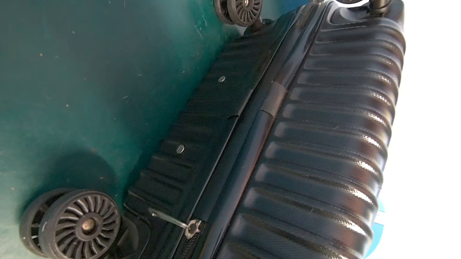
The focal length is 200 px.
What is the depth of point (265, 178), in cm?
15.8
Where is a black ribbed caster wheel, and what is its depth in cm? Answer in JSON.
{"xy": [81, 220], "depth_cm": 14.8}
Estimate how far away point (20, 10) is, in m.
0.133
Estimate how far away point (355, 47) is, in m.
0.184
